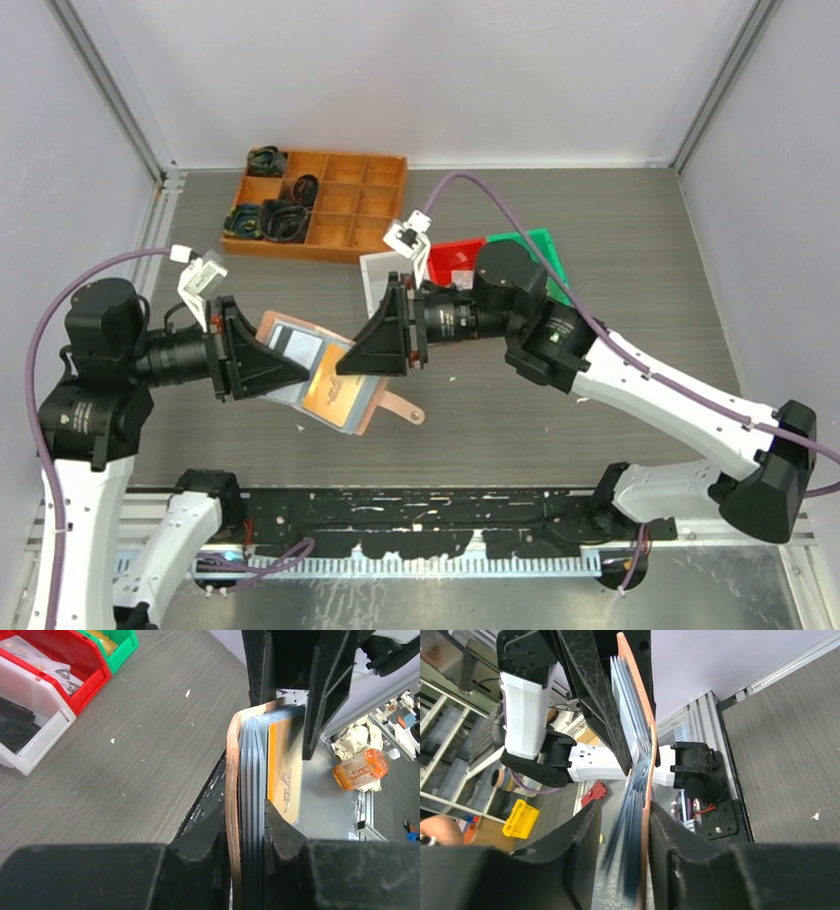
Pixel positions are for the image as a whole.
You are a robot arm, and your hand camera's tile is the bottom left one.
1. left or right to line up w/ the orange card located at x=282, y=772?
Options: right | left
right
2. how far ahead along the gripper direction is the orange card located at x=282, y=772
2.1cm.
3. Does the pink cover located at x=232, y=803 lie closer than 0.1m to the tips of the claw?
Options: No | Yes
Yes
